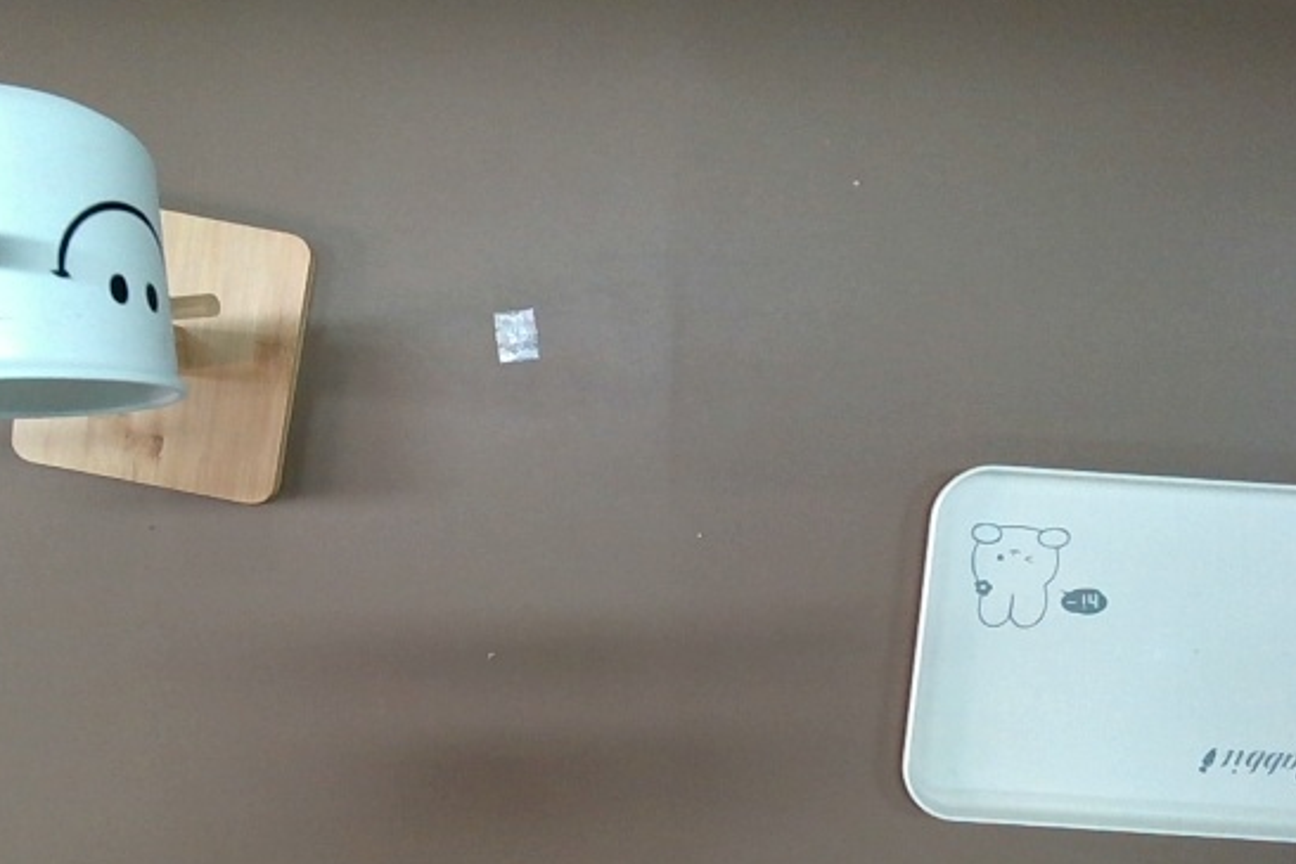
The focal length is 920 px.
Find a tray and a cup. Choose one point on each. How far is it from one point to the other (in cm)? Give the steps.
Tray: pixel (1107, 671), depth ≈ 56.3 cm
Cup: pixel (13, 301), depth ≈ 26.7 cm
Offset across the image ≈ 52.3 cm
Depth offset = 56.3 - 26.7 = 29.6 cm
Total distance = √(offset across the image² + depth offset²) = √(52.3² + 29.6²) = 60.1 cm
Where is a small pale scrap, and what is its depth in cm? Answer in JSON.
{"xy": [512, 325], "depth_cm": 54.9}
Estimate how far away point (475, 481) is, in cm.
55.9
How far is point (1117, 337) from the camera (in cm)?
54.3
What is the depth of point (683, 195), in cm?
53.9
